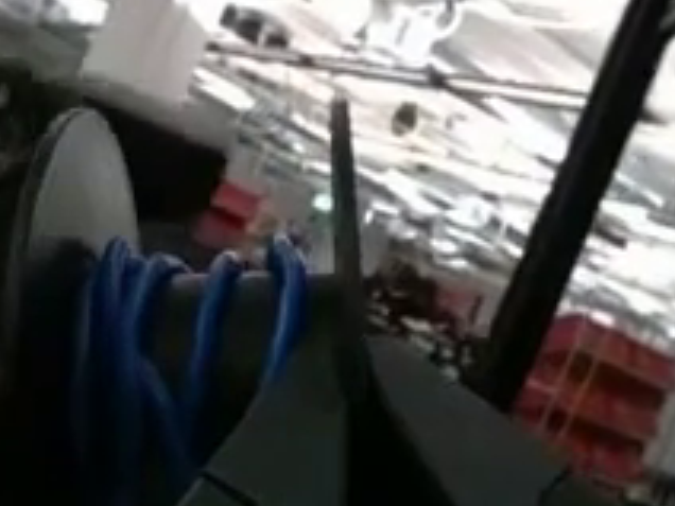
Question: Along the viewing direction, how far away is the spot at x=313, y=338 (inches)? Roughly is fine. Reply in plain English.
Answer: About 4 in.

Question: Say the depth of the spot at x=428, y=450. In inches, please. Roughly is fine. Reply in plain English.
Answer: 3 in.

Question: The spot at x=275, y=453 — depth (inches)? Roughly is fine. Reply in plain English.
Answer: It's about 3 in away.

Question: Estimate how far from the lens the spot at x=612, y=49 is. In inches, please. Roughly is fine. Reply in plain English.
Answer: Around 31 in.

